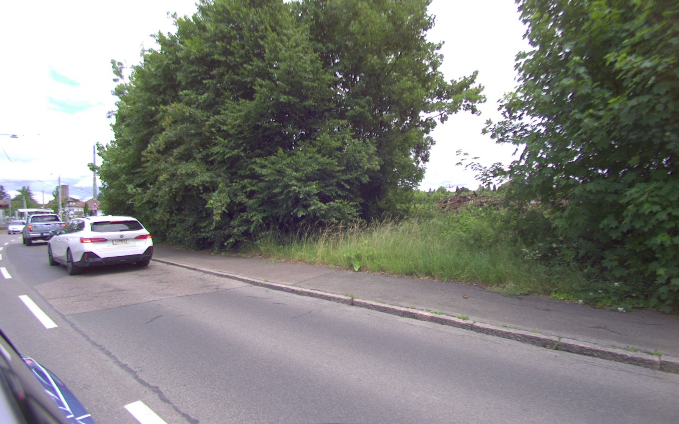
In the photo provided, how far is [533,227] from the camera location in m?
7.34

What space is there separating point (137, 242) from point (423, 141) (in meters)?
15.1

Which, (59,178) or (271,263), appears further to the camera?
(59,178)

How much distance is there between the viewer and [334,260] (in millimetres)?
8801

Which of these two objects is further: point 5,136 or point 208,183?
point 5,136

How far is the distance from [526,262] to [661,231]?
7.00 feet

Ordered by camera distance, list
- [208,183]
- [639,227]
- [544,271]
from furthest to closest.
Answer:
[208,183]
[544,271]
[639,227]

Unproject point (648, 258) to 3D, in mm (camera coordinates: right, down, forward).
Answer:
(4419, 649, 4971)

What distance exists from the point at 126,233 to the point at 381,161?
322 inches

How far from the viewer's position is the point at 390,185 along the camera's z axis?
1558cm

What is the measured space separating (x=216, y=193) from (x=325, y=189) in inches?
156

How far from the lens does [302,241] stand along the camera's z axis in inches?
466

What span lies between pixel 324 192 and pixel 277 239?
6.86 ft

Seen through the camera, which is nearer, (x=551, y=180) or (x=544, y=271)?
(x=551, y=180)

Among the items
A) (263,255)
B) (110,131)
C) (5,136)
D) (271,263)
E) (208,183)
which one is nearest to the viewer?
(271,263)

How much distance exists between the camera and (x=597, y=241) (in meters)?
5.56

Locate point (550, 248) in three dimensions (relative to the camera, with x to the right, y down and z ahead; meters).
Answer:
(4.64, 0.80, 7.58)

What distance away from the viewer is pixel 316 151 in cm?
1059

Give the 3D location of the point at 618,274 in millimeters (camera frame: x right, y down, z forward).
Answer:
(4277, 923, 5308)

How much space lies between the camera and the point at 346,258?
8509 millimetres

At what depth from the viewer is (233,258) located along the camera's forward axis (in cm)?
1108

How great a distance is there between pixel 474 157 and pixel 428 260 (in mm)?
2261

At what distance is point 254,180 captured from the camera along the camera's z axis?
39.4ft
